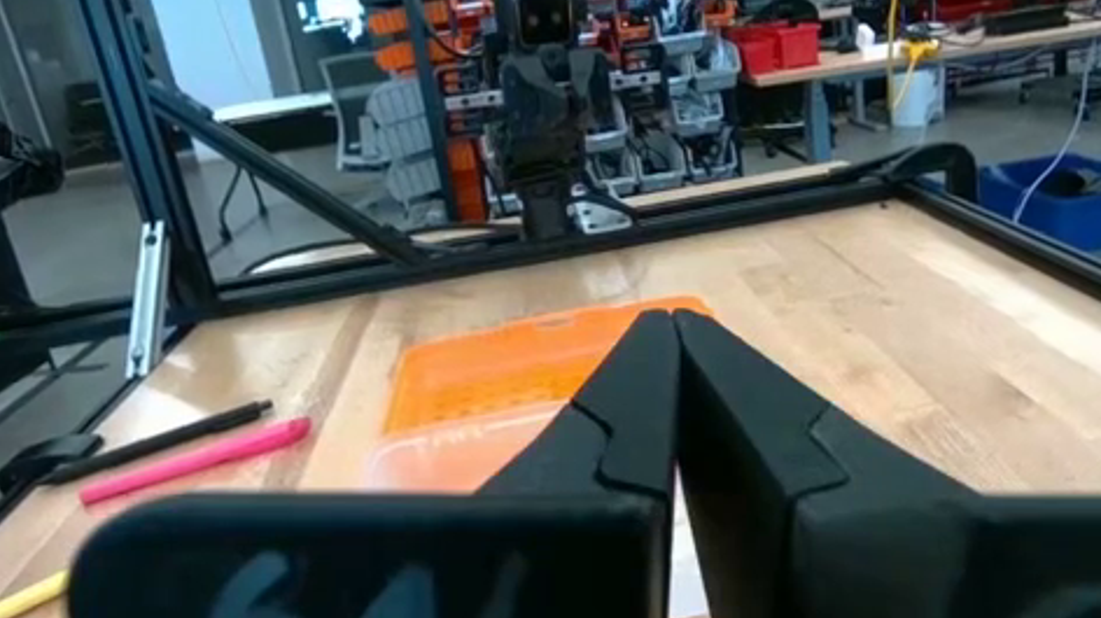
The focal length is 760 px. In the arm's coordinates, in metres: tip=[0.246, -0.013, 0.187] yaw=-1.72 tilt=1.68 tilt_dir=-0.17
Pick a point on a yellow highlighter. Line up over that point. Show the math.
Yellow highlighter: at (45, 591)
Spot straight below the gripper: below the image
Gap right in the image ≈ -0.318 m
Gap up in the image ≈ 0.215 m
Image right, in the arm's axes = (cos(yaw), sin(yaw)) = (cos(-1.72), sin(-1.72)) = (-0.149, -0.989)
Image up, in the arm's axes = (-sin(yaw), cos(yaw)) = (0.989, -0.149)
Move = gap right × image right + gap up × image up = -0.318 × (-0.149, -0.989) + 0.215 × (0.989, -0.149) = (0.260, 0.282) m
Target = tip + move = (0.246, -0.013) + (0.260, 0.282) = (0.506, 0.269) m
Distance to move = √(0.260² + 0.282²) = 0.384 m
Already lined up (within 0.02 m)? 0.384 ≥ 0.02, so no
